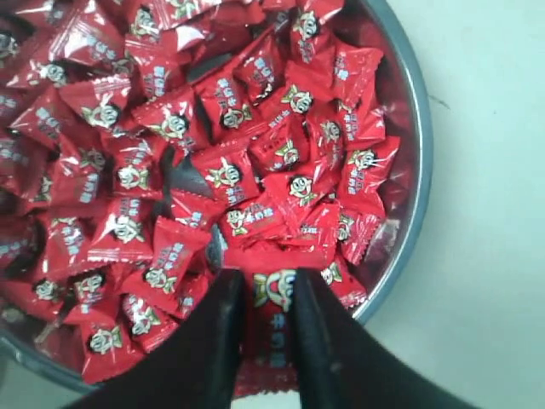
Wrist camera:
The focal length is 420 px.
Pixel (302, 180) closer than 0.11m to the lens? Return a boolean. false
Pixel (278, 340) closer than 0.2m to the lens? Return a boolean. true
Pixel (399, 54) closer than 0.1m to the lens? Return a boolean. false
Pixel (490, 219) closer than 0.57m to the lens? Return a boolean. true
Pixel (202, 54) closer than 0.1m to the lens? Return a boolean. false
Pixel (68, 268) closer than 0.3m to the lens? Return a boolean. true
